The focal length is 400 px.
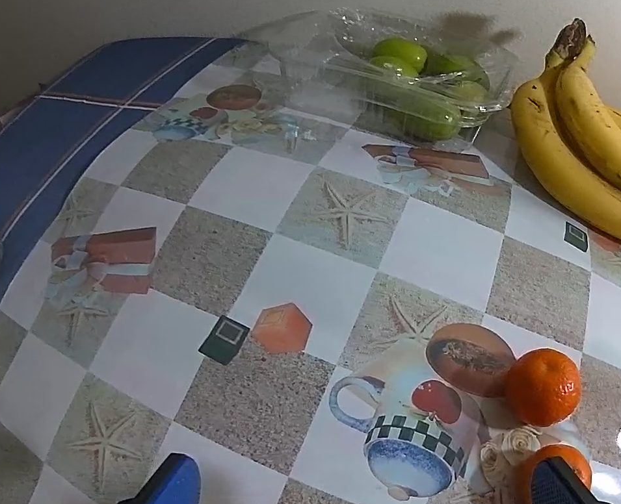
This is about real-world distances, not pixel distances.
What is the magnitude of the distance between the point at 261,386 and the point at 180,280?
85 mm

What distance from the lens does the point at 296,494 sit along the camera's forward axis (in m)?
0.162

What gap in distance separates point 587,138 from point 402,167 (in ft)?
0.457

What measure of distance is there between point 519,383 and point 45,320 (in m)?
0.287

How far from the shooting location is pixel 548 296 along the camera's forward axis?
0.214 m

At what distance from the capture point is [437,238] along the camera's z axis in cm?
24.1

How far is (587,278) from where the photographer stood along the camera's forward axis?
22.1 centimetres

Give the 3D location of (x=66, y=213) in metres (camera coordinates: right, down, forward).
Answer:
(-0.194, -0.041, 0.277)

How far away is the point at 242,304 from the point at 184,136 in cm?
16.9

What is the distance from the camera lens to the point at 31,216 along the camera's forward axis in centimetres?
28.6

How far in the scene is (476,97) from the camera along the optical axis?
0.848 feet

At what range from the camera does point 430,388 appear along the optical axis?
7.43 inches

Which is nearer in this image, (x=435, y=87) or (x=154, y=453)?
(x=154, y=453)

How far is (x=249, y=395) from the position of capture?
0.191m

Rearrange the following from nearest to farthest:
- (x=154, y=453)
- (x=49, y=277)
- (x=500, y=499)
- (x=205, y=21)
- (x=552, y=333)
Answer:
(x=500, y=499), (x=154, y=453), (x=552, y=333), (x=49, y=277), (x=205, y=21)

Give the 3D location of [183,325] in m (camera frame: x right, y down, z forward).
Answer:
(-0.072, 0.039, 0.216)

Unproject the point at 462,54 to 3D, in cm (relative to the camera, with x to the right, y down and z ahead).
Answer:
(13.0, -19.2, 32.1)

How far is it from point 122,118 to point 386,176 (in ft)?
0.869

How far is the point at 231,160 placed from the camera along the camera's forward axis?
11.27 inches

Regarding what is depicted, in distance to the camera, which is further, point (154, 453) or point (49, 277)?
point (49, 277)

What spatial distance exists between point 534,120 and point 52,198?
388mm

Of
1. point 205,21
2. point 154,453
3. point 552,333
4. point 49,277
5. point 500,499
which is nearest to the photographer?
point 500,499

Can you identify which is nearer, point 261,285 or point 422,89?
point 261,285
